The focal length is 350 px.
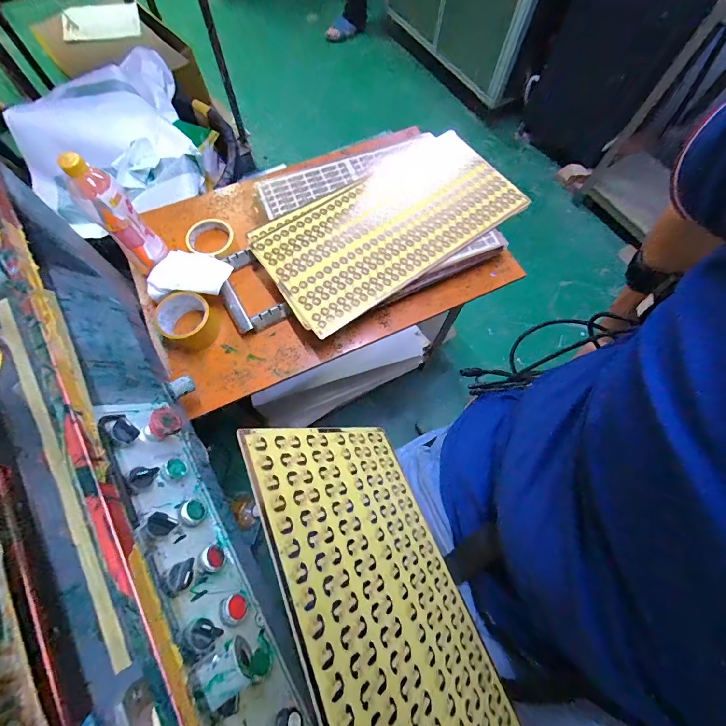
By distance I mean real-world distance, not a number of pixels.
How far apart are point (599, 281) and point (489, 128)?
1.10 meters

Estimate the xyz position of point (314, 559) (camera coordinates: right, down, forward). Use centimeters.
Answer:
(-3.8, 15.6, 27.7)

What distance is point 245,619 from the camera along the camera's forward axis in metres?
0.39

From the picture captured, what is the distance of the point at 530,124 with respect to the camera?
6.181ft

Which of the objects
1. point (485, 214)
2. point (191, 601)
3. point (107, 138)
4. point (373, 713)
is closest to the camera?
point (373, 713)

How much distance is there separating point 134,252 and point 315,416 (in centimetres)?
70.5

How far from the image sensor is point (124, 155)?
2.628 ft

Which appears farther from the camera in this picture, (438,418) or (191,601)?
(438,418)

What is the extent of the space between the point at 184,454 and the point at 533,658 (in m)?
0.48

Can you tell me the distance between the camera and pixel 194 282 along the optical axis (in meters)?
0.62

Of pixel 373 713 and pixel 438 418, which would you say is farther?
pixel 438 418

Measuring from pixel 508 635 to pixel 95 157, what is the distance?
3.824ft

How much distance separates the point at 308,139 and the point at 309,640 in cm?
206.1

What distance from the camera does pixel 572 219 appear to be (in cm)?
152.0

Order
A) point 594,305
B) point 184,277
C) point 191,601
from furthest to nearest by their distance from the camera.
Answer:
point 594,305, point 184,277, point 191,601

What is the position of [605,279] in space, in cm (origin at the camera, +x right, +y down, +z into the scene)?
(100.8, -34.9, 145.3)

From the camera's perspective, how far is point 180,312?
2.101 ft

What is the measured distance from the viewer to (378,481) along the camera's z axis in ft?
1.34

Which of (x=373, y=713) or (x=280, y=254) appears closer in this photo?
(x=373, y=713)

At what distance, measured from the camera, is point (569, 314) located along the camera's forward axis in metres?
1.40

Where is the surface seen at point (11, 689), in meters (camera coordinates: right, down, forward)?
(-0.178, 0.165, 0.177)

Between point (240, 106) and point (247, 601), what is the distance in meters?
1.79

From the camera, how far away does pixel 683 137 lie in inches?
57.31
